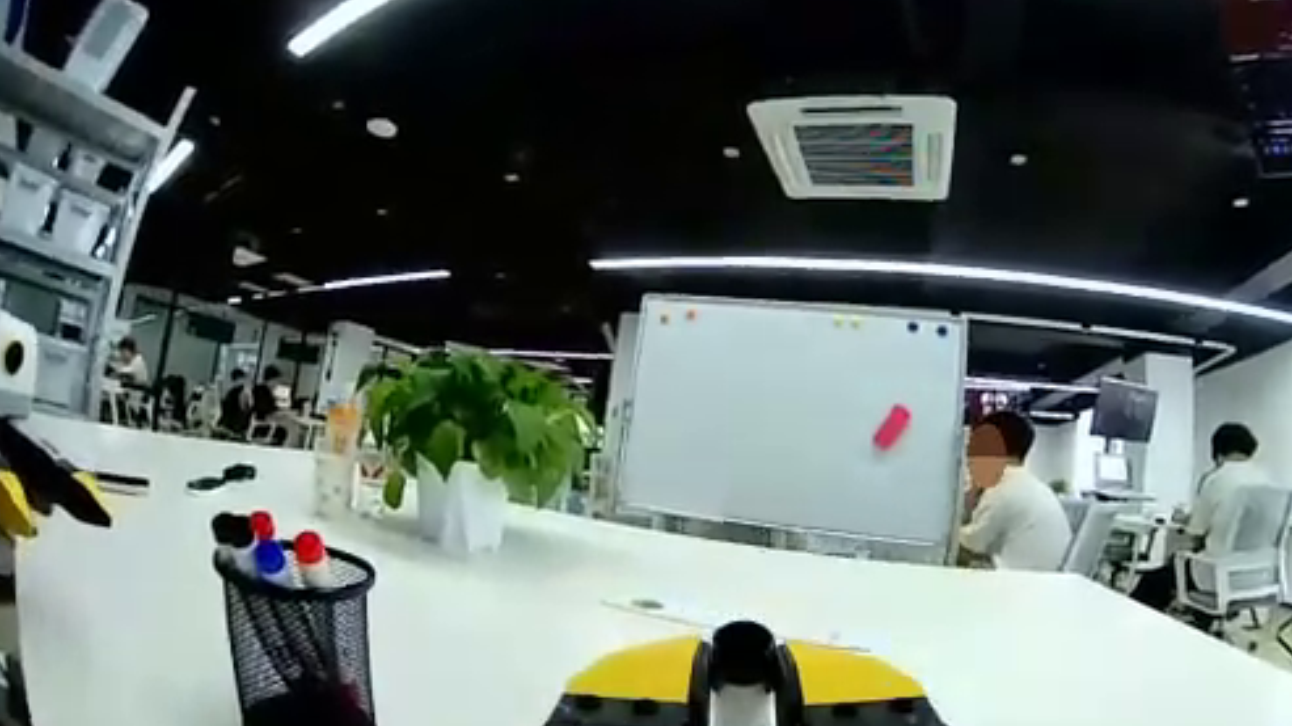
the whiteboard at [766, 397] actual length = 89.5 cm
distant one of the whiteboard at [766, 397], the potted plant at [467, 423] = The whiteboard
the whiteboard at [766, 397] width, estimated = 58.8 cm
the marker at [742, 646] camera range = 11.0 cm
